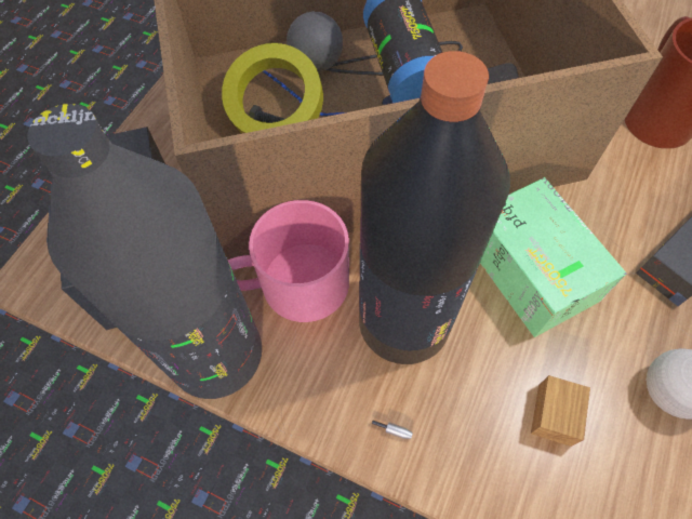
Does the bottle near (145, 254) appear closer to the camera than point (674, 245) in this picture? -> yes
Does the mug near (298, 257) sit beyond the 24 centimetres mark from the camera? -> yes
The box near (547, 258) — depth? -> ~49.7 centimetres
